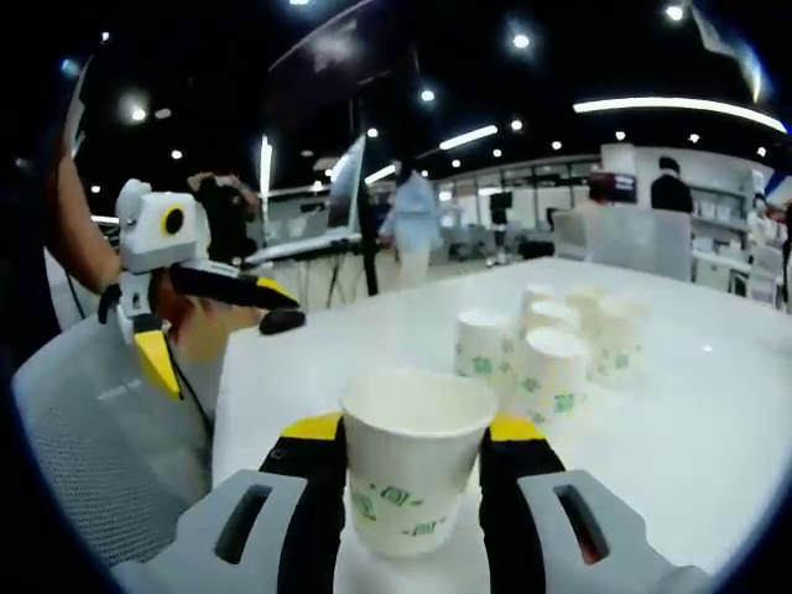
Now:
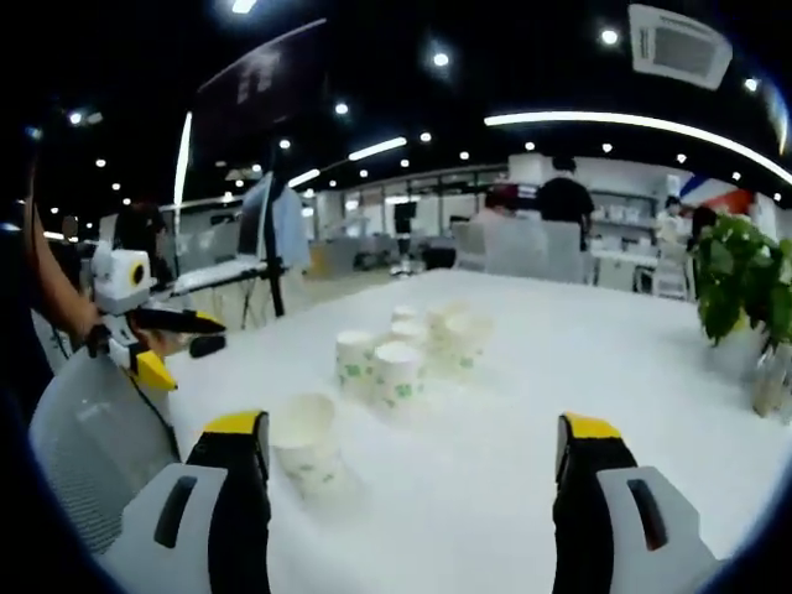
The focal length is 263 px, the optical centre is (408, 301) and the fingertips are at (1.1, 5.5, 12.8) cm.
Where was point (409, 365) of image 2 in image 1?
[576, 362]
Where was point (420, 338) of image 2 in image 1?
[571, 325]
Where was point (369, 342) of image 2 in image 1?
[506, 325]
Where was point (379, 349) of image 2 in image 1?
[530, 335]
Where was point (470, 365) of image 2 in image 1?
[625, 365]
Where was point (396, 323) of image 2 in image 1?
[536, 304]
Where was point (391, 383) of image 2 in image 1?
[550, 387]
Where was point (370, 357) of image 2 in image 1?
[509, 347]
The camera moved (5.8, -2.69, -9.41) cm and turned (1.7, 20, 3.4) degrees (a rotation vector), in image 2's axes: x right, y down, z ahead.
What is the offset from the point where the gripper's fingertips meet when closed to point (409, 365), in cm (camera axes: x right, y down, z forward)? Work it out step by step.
Match in image 1: (576, 362)
Lens distortion: too large to triangulate
Estimated depth ≈ 26.9 cm
Right of the camera ≈ 0.1 cm
Down from the camera ≈ 6.8 cm
Offset = (right, down, depth) - fingertips = (0.1, 6.8, 26.9) - (1.1, 5.5, 12.8) = (-1.0, 1.3, 14.1) cm
Between the fingers? no
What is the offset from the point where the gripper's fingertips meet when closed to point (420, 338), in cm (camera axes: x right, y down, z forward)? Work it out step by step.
Match in image 1: (571, 325)
Lens distortion: too large to triangulate
Estimated depth ≈ 34.2 cm
Right of the camera = (x - centre x) * depth / focal length = (420 - 408) * 34.2 / 263 = 1.6 cm
Down from the camera = (y - centre y) * depth / focal length = (338 - 301) * 34.2 / 263 = 4.8 cm
Offset = (right, down, depth) - fingertips = (1.6, 4.8, 34.2) - (1.1, 5.5, 12.8) = (0.5, -0.7, 21.4) cm
Between the fingers? no
